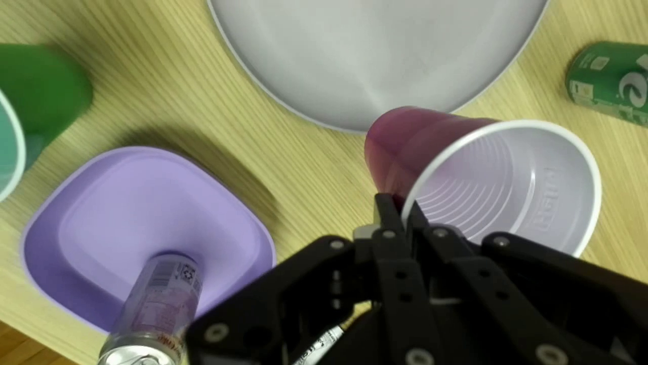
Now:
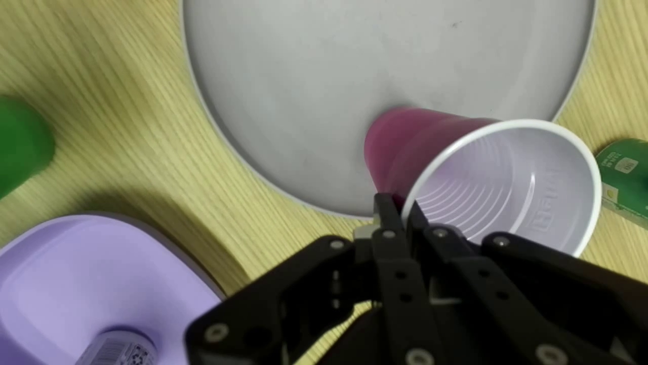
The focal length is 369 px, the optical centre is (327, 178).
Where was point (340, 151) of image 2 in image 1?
[348, 74]
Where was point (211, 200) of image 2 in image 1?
[236, 130]
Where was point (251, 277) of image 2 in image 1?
[276, 197]
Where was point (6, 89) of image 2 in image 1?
[43, 39]
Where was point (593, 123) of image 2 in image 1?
[570, 30]
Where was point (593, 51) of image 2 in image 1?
out of view
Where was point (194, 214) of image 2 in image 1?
[222, 144]
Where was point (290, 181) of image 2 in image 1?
[306, 105]
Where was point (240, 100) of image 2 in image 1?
[256, 32]
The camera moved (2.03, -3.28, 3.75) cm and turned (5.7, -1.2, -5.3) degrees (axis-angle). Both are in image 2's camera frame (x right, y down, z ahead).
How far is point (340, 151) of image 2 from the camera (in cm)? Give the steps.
Match in image 1: (348, 74)
Lens distortion: small
Without the rotation = (348, 74) rotated by (-5.7, 1.2, 5.3) degrees = (363, 115)
Shift in y = 115 - 151 = -36 px
Pixels from centre = 115 - 178 = -63 px
Depth = (focal length * move down - pixels from centre * move ahead) / shift = (369 * (-3.28) - (-63) * 3.75) / (-36) = (-1210.32 - (-236.25)) / (-36) = -974.07 / (-36) = 27.1 cm
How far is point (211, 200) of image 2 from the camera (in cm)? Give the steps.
Match in image 1: (236, 130)
Lens distortion: small
Without the rotation = (236, 130) rotated by (-5.7, 1.2, 5.3) degrees = (248, 159)
Shift in y = 159 - 200 = -41 px
Pixels from centre = 159 - 178 = -19 px
Depth = (focal length * move down - pixels from centre * move ahead) / shift = (369 * (-3.28) - (-19) * 3.75) / (-41) = (-1210.32 - (-71.25)) / (-41) = -1139.07 / (-41) = 27.8 cm
